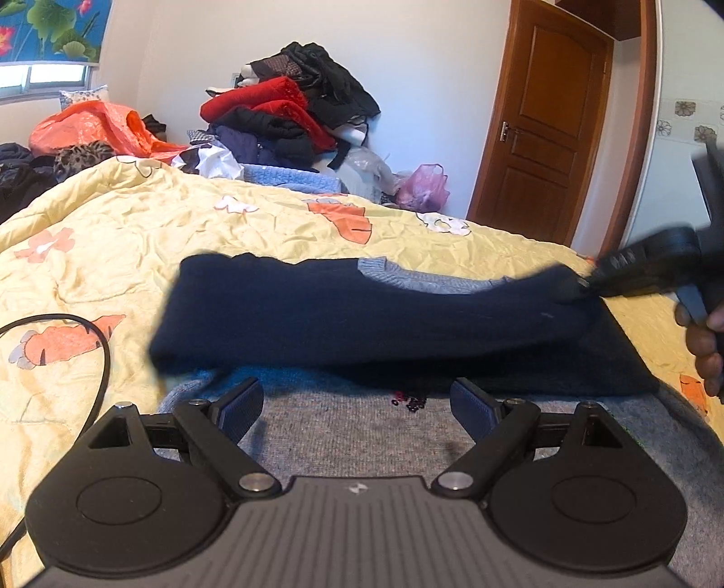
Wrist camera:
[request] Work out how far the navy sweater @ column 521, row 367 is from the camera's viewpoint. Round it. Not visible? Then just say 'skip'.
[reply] 8 inches
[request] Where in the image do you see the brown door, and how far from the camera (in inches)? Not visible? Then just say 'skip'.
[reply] column 548, row 127, 74 inches
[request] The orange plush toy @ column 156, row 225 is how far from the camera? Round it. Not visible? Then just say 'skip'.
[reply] skip
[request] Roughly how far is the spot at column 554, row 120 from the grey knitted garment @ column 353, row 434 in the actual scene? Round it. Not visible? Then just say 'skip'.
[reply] 102 inches
